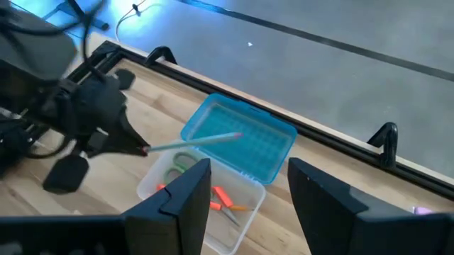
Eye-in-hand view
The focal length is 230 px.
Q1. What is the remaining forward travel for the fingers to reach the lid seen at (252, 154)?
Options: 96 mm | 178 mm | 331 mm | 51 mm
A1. 331 mm

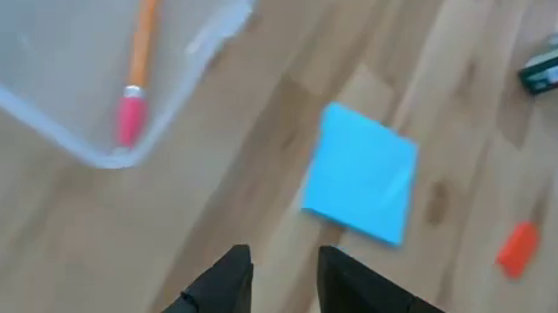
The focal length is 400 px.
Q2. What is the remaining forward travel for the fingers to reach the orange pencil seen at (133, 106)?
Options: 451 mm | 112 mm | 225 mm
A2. 112 mm

